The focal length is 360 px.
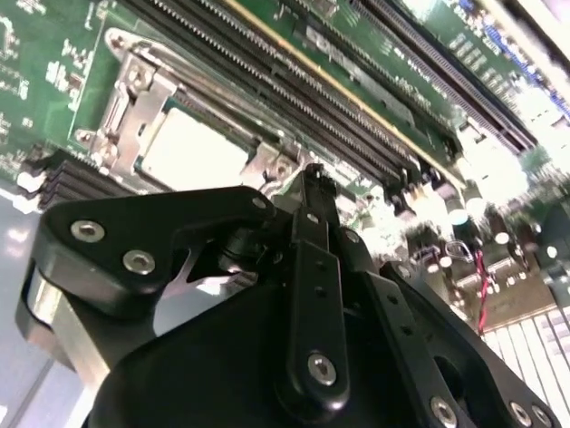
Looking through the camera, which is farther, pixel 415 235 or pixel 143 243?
pixel 415 235

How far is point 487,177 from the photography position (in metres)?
0.158

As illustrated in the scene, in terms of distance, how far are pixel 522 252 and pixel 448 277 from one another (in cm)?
3.8

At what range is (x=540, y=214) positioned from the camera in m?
0.169

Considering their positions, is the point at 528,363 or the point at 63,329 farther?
the point at 528,363

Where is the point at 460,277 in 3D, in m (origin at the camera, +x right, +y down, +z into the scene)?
(0.093, 0.033, 0.189)

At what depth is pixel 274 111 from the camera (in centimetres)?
14.6

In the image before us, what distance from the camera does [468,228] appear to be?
0.569 feet

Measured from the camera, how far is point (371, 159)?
6.19 inches

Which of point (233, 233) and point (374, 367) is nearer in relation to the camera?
point (374, 367)

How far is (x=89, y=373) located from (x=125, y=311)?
0.042ft

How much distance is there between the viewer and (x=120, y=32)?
131mm

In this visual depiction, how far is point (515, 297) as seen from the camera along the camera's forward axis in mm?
175

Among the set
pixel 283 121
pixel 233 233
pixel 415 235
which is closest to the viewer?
pixel 233 233

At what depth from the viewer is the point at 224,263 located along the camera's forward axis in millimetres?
108

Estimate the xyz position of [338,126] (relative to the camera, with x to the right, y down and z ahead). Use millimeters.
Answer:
(22, -36, 146)

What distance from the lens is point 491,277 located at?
0.182 m

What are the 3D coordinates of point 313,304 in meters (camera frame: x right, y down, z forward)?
(0.006, 0.019, 0.078)

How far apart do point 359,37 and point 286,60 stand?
0.026 meters

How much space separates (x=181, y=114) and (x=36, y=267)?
0.092 metres

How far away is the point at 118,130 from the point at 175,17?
0.059m

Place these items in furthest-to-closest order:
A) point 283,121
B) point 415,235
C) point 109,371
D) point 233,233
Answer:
point 415,235 → point 283,121 → point 233,233 → point 109,371

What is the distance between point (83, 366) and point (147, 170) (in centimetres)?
11.6
